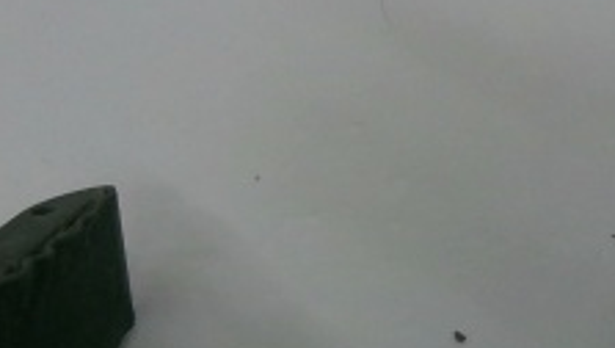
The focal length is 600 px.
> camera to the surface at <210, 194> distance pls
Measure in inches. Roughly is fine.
Estimated at 5 in.
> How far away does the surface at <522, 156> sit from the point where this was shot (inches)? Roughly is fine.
The surface at <522, 156> sits about 5 in away.
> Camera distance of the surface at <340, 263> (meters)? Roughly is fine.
The camera is 0.11 m from the surface at <340, 263>.
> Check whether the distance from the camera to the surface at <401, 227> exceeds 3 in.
yes
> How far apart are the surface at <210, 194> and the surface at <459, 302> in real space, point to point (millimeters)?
~53 mm
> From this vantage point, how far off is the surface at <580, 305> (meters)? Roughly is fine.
0.11 m.
